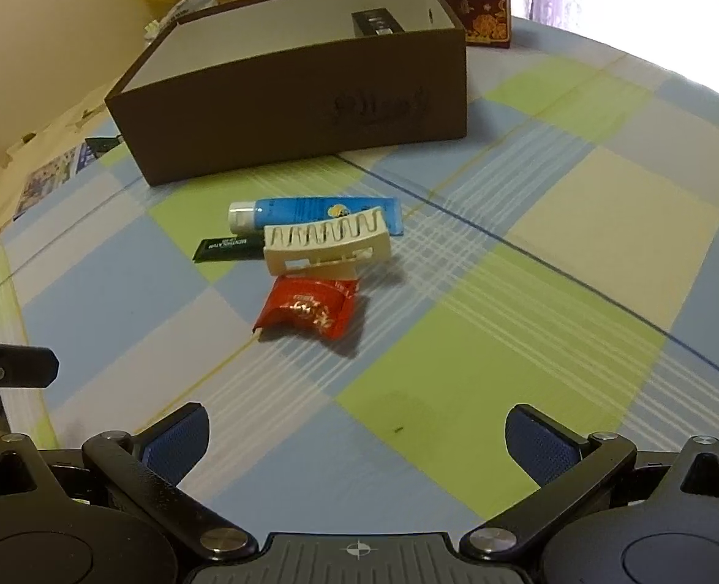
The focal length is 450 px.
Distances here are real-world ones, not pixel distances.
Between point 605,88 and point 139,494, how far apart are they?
1.955 ft

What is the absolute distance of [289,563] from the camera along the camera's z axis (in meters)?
0.053

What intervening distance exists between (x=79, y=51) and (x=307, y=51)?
1623mm

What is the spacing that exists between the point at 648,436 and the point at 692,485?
196 millimetres

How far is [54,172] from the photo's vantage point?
94.3cm

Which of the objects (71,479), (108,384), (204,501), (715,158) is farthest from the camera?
(715,158)

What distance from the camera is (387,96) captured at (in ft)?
1.272

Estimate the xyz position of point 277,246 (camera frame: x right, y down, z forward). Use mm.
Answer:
(-55, -31, 303)

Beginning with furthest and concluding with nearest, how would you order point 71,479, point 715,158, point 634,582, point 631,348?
point 715,158, point 631,348, point 71,479, point 634,582

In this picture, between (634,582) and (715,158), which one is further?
(715,158)

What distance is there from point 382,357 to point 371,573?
0.790 feet

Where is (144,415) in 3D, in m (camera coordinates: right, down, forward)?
(-0.148, 0.085, 0.284)

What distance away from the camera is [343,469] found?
0.248 m

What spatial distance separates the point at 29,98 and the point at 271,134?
5.237 ft

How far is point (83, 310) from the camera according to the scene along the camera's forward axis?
355 millimetres

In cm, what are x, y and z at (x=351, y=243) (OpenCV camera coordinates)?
(-0.5, -3.2, 30.2)

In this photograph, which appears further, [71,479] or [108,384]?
[108,384]

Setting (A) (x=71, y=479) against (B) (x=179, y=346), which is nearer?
(A) (x=71, y=479)

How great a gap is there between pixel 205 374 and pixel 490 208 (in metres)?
0.256

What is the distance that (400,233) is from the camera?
36.1 cm

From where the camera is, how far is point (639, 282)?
295 mm

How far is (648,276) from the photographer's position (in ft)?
0.972

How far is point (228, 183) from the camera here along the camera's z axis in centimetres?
44.0
